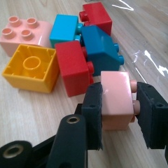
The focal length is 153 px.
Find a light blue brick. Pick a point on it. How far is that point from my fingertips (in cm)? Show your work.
Where the fingertips would meet: pixel (118, 93), depth: about 11.2 cm
Light blue brick: pixel (64, 29), depth: about 12.5 cm
Ahead = object depth - fingertip depth = 12.5 - 11.2 = 1.3 cm
Right of the fingertips: about -4.3 cm
Down from the fingertips: about -5.1 cm
Straight-line distance = sqrt(ahead^2 + right^2 + down^2) = sqrt(1.3^2 + (-4.3)^2 + (-5.1)^2) = 6.8 cm
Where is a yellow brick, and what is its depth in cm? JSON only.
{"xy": [31, 68], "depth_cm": 12.3}
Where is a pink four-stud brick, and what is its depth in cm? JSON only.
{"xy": [24, 33], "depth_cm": 13.4}
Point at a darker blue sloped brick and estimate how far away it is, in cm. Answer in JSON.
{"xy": [101, 49], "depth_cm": 11.6}
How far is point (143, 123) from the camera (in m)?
0.083
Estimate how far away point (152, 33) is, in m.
0.178
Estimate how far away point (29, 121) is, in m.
0.116
